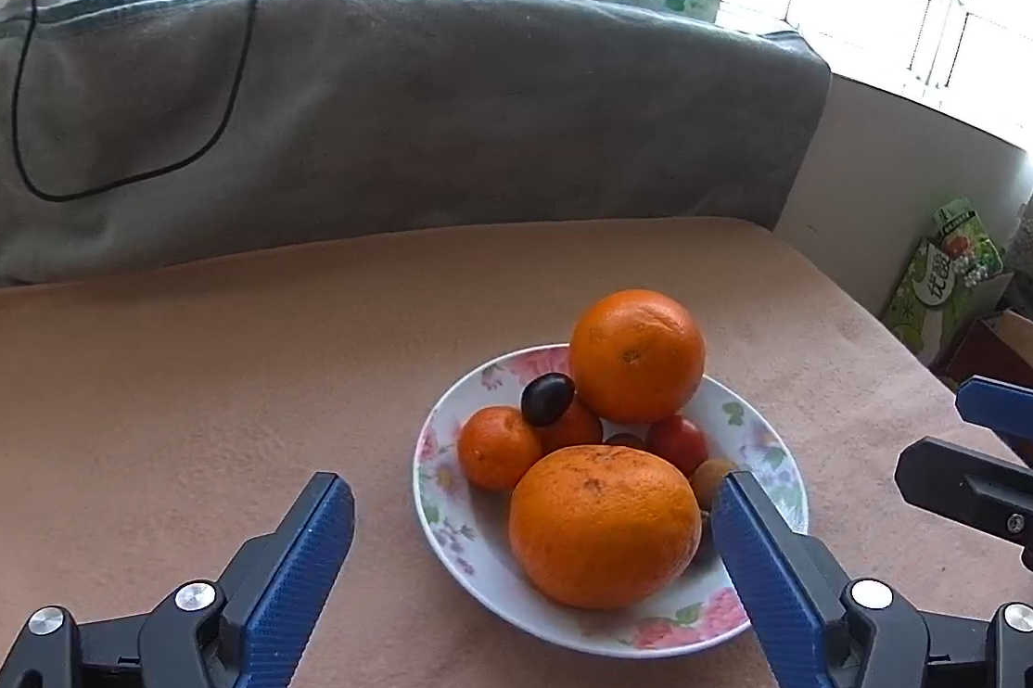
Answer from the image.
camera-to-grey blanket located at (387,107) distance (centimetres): 33.4
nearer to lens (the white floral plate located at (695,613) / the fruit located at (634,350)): white floral plate
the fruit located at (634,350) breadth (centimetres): 6.1
